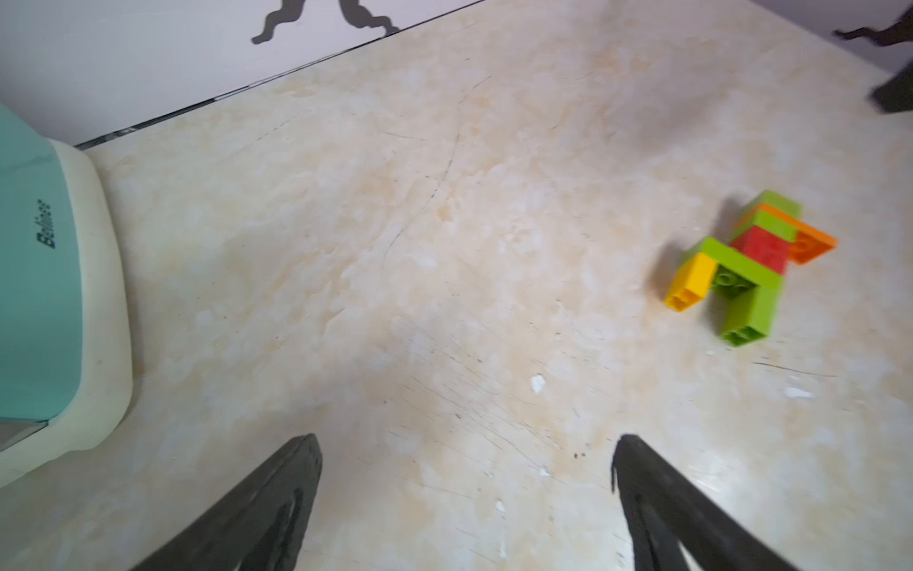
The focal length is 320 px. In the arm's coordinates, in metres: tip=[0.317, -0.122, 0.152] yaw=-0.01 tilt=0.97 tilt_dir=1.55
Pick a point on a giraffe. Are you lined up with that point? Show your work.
Giraffe: pixel (742, 266)
Spot straight below the gripper: (457, 458)
Gap right in the picture ≈ 0.227 m
Gap up in the picture ≈ 0.125 m
Picture right, in the arm's axes = (cos(yaw), sin(yaw)) = (cos(-0.01), sin(-0.01)) = (1.000, -0.010)
Picture up, in the arm's axes = (-sin(yaw), cos(yaw)) = (0.010, 1.000)
Move = gap right × picture right + gap up × picture up = 0.227 × (1.000, -0.010) + 0.125 × (0.010, 1.000) = (0.228, 0.123) m
New position = tip + move = (0.317, -0.122) + (0.228, 0.123) = (0.545, 0.001) m
Length of the move = √(0.228² + 0.123²) = 0.259 m
Lined up (within 0.02 m)? 0.259 ≥ 0.02, so no
